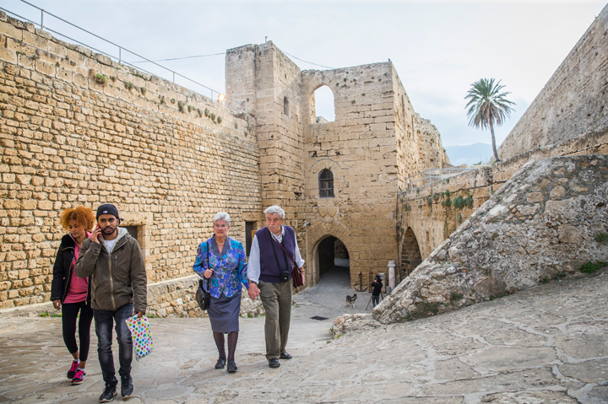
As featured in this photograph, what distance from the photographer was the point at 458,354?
9.15 ft

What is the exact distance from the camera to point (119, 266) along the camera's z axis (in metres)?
3.07

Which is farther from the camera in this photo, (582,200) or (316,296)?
(316,296)

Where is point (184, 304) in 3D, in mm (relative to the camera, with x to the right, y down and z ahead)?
(-2798, 2412, 8914)

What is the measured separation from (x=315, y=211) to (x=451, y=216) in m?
7.79

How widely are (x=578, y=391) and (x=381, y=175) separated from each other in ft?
43.1

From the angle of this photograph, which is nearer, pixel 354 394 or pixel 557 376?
pixel 557 376

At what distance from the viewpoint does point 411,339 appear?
353 cm

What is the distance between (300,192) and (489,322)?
1206 cm

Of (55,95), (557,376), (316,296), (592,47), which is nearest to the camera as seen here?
(557,376)

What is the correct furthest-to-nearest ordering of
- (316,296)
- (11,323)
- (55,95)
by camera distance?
(316,296), (55,95), (11,323)

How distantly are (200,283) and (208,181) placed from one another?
737 cm

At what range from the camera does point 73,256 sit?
3.49m

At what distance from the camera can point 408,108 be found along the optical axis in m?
18.3

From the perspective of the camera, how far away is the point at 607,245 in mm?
3801

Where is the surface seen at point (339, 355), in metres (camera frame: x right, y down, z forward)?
(0.34, 1.49, 3.70)

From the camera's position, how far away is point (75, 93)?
7309 mm

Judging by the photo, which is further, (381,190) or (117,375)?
(381,190)

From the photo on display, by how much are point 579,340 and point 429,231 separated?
25.7 feet

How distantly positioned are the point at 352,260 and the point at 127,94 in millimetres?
9885

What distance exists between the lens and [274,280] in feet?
12.5

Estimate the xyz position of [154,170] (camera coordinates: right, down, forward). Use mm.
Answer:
(-3545, -743, 9055)

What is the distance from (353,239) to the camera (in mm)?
15031
